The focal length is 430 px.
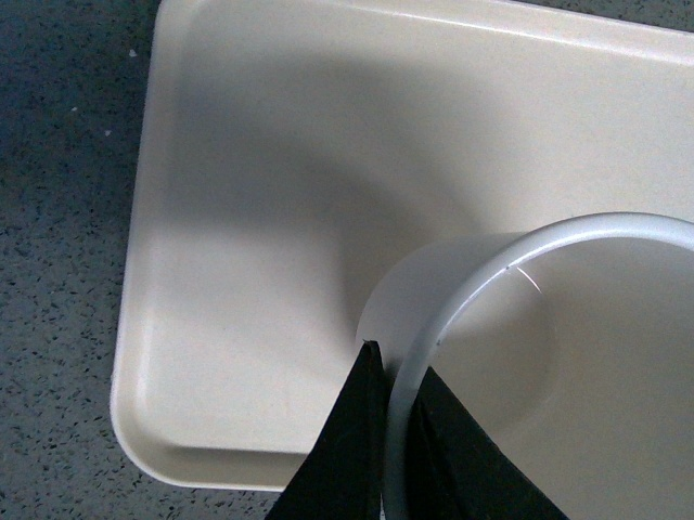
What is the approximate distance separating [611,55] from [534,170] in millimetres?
69

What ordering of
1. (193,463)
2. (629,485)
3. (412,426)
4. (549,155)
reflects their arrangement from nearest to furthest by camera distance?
1. (412,426)
2. (629,485)
3. (193,463)
4. (549,155)

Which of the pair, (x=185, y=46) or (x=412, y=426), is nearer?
(x=412, y=426)

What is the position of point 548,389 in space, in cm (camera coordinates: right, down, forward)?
(8.1, 4.9, 17.2)

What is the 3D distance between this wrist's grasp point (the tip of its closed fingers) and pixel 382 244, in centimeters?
8.8

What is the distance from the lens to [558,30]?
199mm

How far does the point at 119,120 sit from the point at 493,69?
0.163 m

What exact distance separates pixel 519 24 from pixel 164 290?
19.7cm

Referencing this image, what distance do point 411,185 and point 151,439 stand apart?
148 mm

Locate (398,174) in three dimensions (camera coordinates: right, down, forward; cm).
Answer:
(2.3, -3.9, 18.7)

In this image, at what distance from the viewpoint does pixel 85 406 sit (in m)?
0.169

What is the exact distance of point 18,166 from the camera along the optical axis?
17.1 centimetres

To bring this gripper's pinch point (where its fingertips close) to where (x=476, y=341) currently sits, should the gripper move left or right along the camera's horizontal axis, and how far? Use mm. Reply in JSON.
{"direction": "right", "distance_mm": 45}

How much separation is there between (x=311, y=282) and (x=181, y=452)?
0.085m

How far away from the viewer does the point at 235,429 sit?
0.173 m

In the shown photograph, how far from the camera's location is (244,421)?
173 mm

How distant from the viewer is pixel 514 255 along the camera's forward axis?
0.074 meters

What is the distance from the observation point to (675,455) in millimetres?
116

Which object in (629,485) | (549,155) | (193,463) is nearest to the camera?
(629,485)

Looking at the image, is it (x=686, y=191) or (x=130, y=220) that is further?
(x=686, y=191)

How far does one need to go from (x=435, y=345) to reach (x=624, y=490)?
9.4 centimetres

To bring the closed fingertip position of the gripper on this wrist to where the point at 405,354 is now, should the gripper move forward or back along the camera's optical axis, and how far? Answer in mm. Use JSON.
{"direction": "back", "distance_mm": 25}

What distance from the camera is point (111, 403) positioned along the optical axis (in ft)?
0.544

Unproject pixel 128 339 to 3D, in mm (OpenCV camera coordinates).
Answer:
(-85, 29, 169)

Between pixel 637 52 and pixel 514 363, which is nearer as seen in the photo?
pixel 514 363

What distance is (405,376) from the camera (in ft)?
0.246

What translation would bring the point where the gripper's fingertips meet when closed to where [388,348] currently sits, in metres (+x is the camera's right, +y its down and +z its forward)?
(0.000, -0.004, -0.011)
